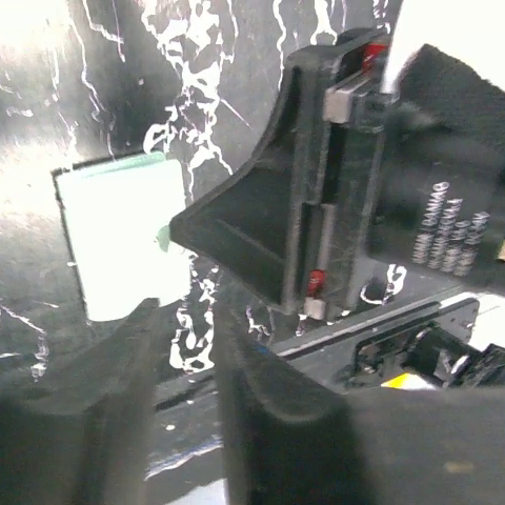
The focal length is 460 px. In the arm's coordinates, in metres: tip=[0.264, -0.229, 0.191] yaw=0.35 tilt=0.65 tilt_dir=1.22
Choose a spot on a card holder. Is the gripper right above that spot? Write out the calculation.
Card holder: pixel (121, 237)
Where the gripper would land: (68, 192)
Offset right in the image: about 0.033 m
Offset up in the image: about -0.035 m
Image right, in the arm's axes = (cos(yaw), sin(yaw)) = (cos(0.35), sin(0.35)) = (0.939, 0.343)
Image up, in the arm's axes = (-sin(yaw), cos(yaw)) = (-0.343, 0.939)
Move = offset right * image right + offset up * image up = 0.033 * (0.939, 0.343) + (-0.035) * (-0.343, 0.939) = (0.043, -0.022) m
Target = tip + move = (0.264, -0.229) + (0.043, -0.022) = (0.307, -0.251) m
Distance to move = sqrt(0.043^2 + (-0.022)^2) = 0.048 m
Lined up (within 0.02 m)? 0.048 >= 0.02, so no
